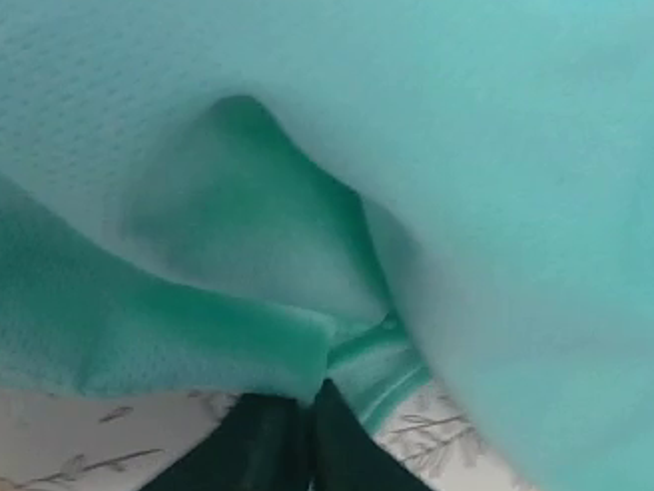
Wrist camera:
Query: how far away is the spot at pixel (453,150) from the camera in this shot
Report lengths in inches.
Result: Close to 5.1 in.
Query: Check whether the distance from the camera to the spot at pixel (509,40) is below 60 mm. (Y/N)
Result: N
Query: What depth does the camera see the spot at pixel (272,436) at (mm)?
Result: It's roughly 113 mm from the lens.
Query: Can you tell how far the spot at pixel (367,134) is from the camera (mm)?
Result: 123 mm.
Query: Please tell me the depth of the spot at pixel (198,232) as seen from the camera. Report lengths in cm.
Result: 12.8 cm from the camera.
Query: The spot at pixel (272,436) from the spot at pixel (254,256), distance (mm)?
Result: Approximately 33 mm.
